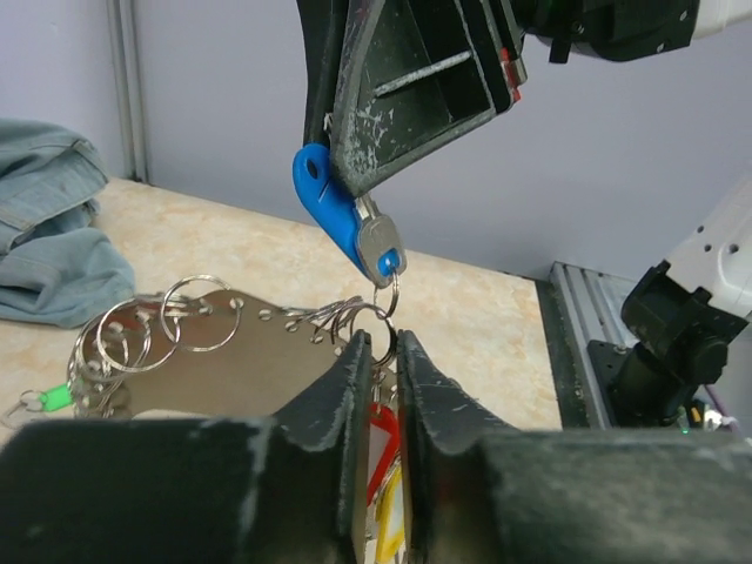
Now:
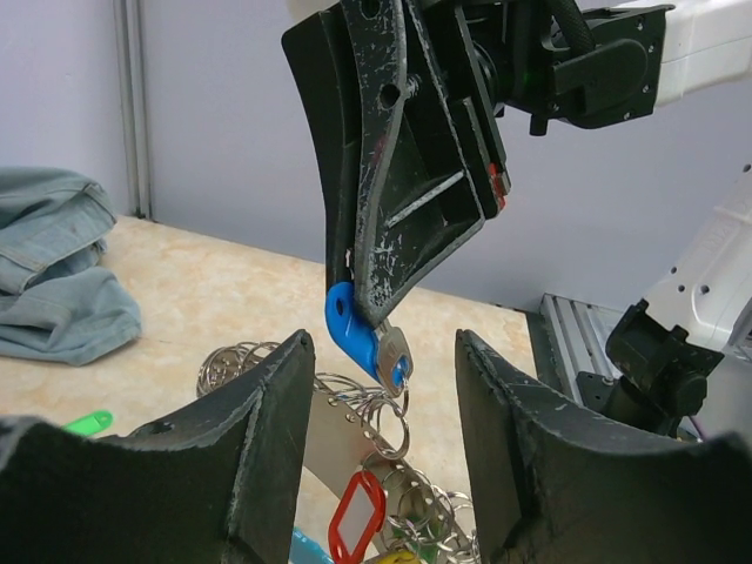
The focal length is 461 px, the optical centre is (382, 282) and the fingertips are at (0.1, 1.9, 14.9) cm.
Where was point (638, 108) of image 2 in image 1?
[674, 39]
